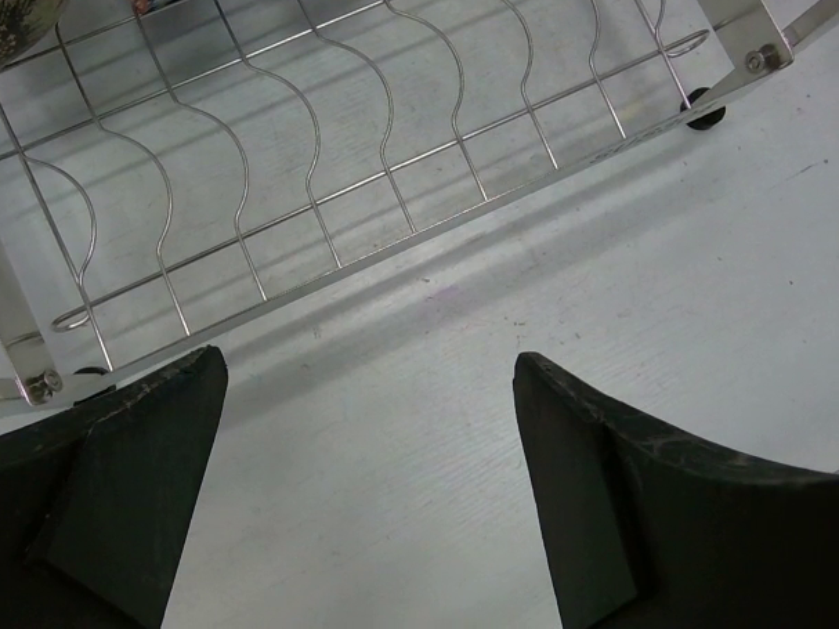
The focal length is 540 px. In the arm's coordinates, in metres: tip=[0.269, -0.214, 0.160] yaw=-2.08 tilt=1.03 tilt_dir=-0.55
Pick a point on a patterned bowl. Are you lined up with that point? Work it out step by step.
Patterned bowl: pixel (7, 6)
Spot straight below the gripper: (361, 371)
Error right in the picture: about -0.140 m
Error up in the picture: about 0.138 m
Picture right, in the arm's axes = (cos(yaw), sin(yaw)) = (cos(-2.08), sin(-2.08)) = (-0.487, -0.873)
Picture up, in the arm's axes = (-sin(yaw), cos(yaw)) = (0.873, -0.487)
Move = error right * picture right + error up * picture up = -0.140 * (-0.487, -0.873) + 0.138 * (0.873, -0.487) = (0.189, 0.055) m
Goal = tip + move = (0.269, -0.214) + (0.189, 0.055) = (0.458, -0.159) m
Length of the move = sqrt(0.189^2 + 0.055^2) = 0.197 m
Lined up (within 0.02 m)? 0.197 >= 0.02, so no
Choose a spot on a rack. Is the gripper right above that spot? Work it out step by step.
Rack: pixel (225, 151)
Spot straight below the gripper: (361, 371)
Error right in the picture: about -0.078 m
Error up in the picture: about 0.121 m
Picture right, in the arm's axes = (cos(yaw), sin(yaw)) = (cos(-2.08), sin(-2.08)) = (-0.487, -0.873)
Picture up, in the arm's axes = (-sin(yaw), cos(yaw)) = (0.873, -0.487)
Move = error right * picture right + error up * picture up = -0.078 * (-0.487, -0.873) + 0.121 * (0.873, -0.487) = (0.144, 0.009) m
Goal = tip + move = (0.269, -0.214) + (0.144, 0.009) = (0.413, -0.205) m
Length of the move = sqrt(0.144^2 + 0.009^2) = 0.144 m
Lined up (within 0.02 m)? 0.144 >= 0.02, so no
